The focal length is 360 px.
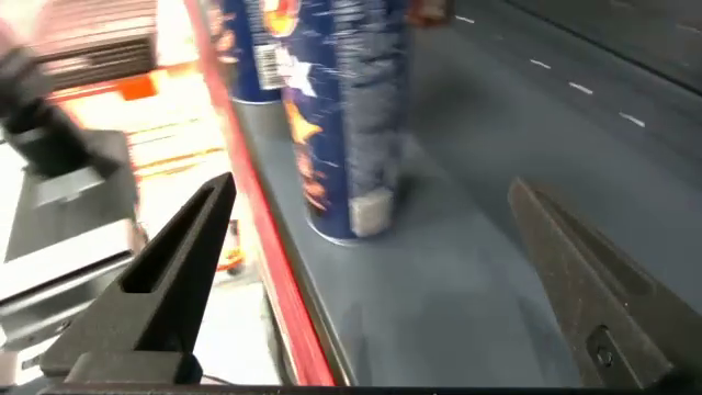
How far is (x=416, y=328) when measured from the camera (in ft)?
0.712

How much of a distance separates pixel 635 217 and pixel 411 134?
7.49 inches

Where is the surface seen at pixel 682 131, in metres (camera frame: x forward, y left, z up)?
(0.264, -0.247, 0.050)

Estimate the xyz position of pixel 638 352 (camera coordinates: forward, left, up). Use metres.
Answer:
(0.066, -0.054, -0.029)

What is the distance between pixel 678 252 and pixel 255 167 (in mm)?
328

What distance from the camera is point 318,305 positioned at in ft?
0.763

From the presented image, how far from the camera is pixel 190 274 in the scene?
87mm

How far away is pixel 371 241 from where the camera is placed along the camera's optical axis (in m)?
0.260

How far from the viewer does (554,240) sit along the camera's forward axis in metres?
0.095

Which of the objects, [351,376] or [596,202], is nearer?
[351,376]

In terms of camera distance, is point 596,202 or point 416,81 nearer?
point 596,202

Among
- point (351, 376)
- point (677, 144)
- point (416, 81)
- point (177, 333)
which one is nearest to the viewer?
point (177, 333)

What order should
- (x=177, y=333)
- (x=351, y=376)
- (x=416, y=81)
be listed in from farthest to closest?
(x=416, y=81) > (x=351, y=376) > (x=177, y=333)

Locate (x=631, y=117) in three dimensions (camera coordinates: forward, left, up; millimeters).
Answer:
(294, -232, 66)

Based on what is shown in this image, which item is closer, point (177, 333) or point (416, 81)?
point (177, 333)

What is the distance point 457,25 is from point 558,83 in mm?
159

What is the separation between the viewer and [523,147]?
325 millimetres

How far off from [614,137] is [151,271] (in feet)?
1.200

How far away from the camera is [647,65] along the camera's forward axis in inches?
10.63

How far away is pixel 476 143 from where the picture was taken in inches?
13.03

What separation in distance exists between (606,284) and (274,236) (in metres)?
0.219

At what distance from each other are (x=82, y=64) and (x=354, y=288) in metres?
0.670

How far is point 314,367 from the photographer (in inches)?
8.53
